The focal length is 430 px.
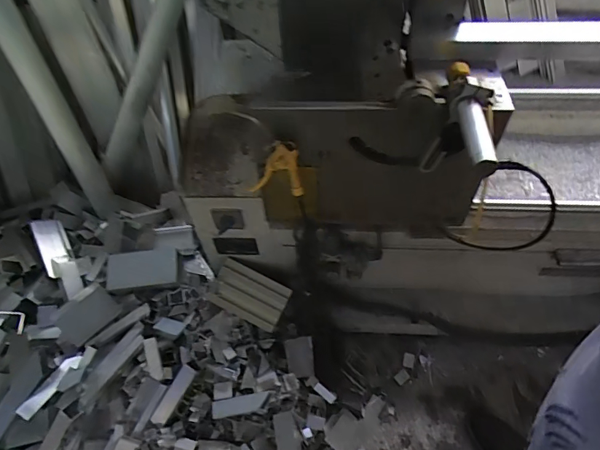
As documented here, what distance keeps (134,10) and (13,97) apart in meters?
0.505

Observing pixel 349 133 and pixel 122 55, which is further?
pixel 122 55

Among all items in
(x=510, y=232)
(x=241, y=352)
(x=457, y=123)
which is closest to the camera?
(x=457, y=123)

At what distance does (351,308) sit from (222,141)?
0.607m

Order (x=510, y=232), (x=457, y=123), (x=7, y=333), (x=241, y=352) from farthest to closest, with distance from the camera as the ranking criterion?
1. (x=7, y=333)
2. (x=241, y=352)
3. (x=510, y=232)
4. (x=457, y=123)

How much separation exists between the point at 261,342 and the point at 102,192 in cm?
88.9

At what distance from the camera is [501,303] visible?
1277mm

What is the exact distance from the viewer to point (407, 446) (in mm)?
1200

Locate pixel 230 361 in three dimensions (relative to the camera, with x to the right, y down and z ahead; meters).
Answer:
(-0.186, 0.368, 1.156)

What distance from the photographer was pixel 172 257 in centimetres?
130.0

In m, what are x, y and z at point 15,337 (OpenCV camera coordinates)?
(-0.854, 0.337, 1.292)

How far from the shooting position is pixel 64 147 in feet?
4.964

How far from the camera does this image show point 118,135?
167.3cm

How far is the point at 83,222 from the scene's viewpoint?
1.662m

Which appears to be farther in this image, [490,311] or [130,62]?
[130,62]

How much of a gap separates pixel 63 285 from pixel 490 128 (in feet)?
4.366

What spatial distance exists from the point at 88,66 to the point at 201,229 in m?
0.873

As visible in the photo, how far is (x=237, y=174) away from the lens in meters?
1.003

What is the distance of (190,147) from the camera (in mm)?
1030

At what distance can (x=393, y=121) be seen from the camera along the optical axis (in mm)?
775

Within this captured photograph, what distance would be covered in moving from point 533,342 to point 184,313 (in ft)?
3.365

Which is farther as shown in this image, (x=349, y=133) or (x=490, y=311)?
(x=490, y=311)

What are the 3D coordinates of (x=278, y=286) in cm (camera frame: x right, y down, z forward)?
(-6.0, 17.5, 121.8)
